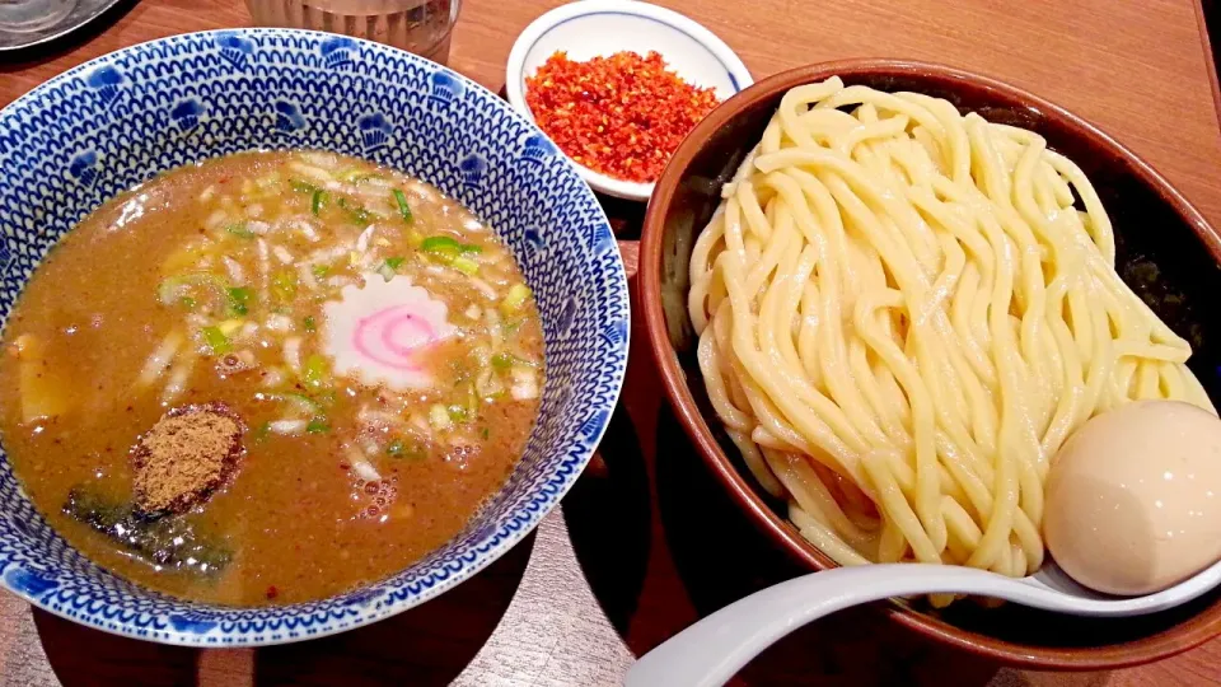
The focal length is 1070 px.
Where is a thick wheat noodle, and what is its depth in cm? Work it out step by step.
Position in the image: (917, 326)
Edges: (784, 97), (1039, 562)
Apparent span = √((1039 - 784)² + (562 - 97)²) = 530 px
Actual span ≈ 14.7 cm
Distance = focal length · actual span / apparent span = 1070 · 14.7 / 530 = 29.7 cm
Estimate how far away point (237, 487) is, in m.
0.268
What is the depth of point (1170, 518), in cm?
25.0
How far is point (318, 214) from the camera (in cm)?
31.6
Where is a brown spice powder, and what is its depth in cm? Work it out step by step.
Position in the image: (186, 457)
Edges: (136, 504), (233, 414)
Apparent span = √((233 - 136)² + (504 - 414)²) = 132 px
Actual span ≈ 3.3 cm
Distance = focal length · actual span / apparent span = 1070 · 3.3 / 132 = 26.8 cm
